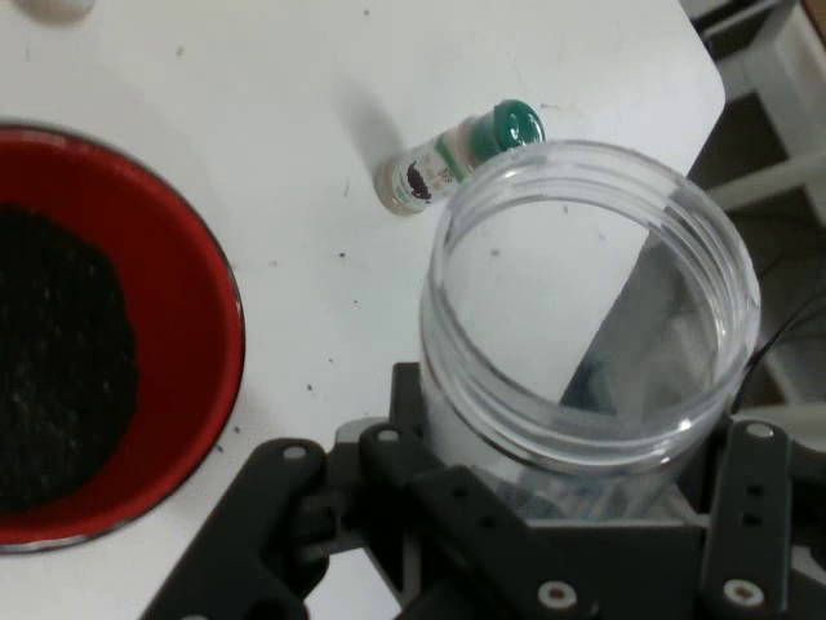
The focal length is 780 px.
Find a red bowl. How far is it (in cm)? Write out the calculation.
Position in the image: (213, 389)
Edges: (122, 155), (122, 523)
Size in pixels = 523 - 155 = 368 px
Actual size ≈ 14.1 cm
Distance from the camera = focal length × actual size / size in pixels = 780 × 14.1 / 368 = 29.9 cm
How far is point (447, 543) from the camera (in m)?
0.11
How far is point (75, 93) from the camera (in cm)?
36.6
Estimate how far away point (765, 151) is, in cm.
125.6
